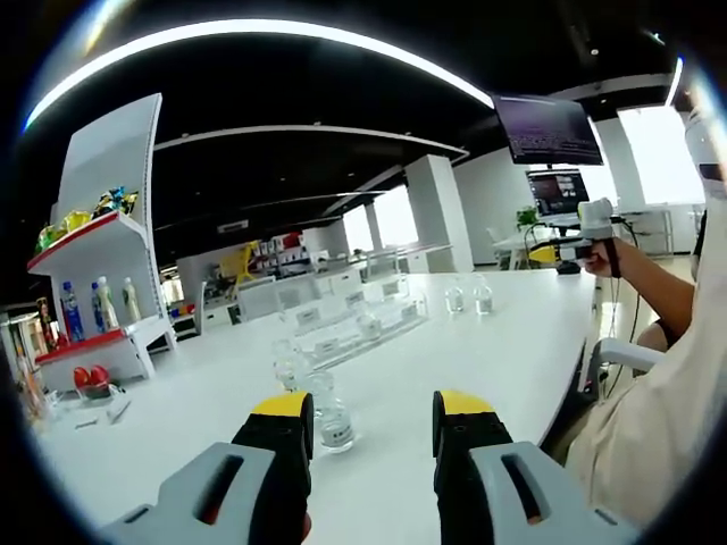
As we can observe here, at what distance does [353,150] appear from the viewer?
374.7cm

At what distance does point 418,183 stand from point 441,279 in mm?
4057

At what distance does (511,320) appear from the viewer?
44.4cm

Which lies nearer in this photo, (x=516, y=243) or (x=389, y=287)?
(x=389, y=287)

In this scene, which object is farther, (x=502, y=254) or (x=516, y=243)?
(x=502, y=254)

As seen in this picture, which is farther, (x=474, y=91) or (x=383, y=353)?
(x=474, y=91)

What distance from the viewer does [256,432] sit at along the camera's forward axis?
6.5cm

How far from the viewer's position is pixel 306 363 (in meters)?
0.292

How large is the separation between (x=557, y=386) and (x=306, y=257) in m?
5.852

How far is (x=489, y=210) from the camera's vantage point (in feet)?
15.624

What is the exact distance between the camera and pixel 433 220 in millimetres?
4539

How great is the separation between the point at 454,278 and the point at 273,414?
1048mm

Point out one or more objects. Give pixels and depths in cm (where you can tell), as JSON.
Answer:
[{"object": "small clear reagent bottle", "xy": [332, 418]}, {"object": "white bench", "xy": [516, 341], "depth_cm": 35.7}]

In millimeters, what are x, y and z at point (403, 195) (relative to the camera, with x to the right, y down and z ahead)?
(741, -1861, 5264)

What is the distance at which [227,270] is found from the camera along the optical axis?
2433 mm

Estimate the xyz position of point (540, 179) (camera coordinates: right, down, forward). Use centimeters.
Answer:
(75.5, -43.5, 81.7)

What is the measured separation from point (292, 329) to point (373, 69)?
2803 millimetres

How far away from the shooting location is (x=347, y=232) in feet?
19.248
